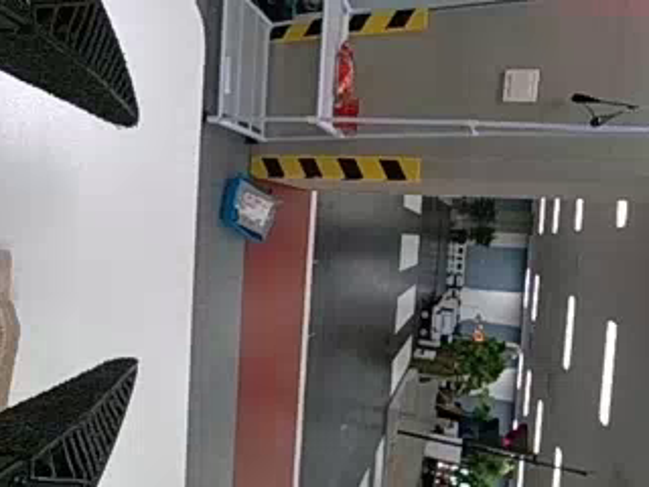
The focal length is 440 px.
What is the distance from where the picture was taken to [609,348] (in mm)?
5331

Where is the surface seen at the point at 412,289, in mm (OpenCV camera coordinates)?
(1544, 802, 7784)

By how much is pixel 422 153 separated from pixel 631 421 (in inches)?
175.31

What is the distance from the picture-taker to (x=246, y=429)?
229.6 cm

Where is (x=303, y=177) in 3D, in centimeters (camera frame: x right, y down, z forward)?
(-10.1, -30.8, 205.2)

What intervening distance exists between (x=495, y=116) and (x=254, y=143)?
106.5 cm

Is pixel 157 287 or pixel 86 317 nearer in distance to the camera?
pixel 86 317

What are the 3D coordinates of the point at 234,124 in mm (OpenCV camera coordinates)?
(-372, -488, 1795)

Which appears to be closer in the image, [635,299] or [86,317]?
[86,317]

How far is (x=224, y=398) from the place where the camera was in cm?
206.1

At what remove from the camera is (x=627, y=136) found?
1576 mm

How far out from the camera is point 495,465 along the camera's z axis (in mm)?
10075

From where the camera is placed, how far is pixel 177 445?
39.8 centimetres

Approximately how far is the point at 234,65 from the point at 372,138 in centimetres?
63.8

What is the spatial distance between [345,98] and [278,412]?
1909 mm

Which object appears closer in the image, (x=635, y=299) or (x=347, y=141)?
(x=347, y=141)

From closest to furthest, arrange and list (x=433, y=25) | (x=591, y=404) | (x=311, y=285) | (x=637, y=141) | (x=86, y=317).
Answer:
(x=86, y=317) < (x=637, y=141) < (x=433, y=25) < (x=311, y=285) < (x=591, y=404)

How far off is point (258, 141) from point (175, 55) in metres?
1.74

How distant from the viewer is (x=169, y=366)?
379 millimetres

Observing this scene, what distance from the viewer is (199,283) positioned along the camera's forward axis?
1.79 m

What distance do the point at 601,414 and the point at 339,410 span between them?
141.12 inches

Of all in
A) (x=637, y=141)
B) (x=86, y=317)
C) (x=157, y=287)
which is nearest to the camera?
(x=86, y=317)

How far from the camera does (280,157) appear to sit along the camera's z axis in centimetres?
202.3
